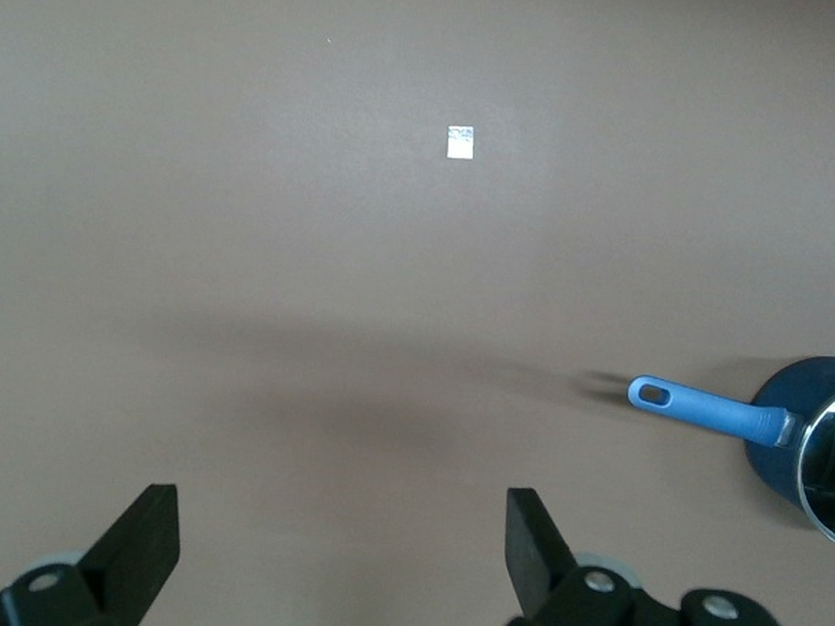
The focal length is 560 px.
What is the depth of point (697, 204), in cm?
54.8
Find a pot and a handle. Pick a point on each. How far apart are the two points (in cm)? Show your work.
Pot: pixel (796, 431), depth ≈ 50.0 cm
Handle: pixel (699, 407), depth ≈ 48.1 cm
Difference across the image ≈ 10.3 cm
Depth difference = 50.0 - 48.1 = 1.9 cm
Distance = √(difference across the image² + depth difference²) = √(10.3² + 1.9²) = 10.5 cm
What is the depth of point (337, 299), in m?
0.563
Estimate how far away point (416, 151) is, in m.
0.544
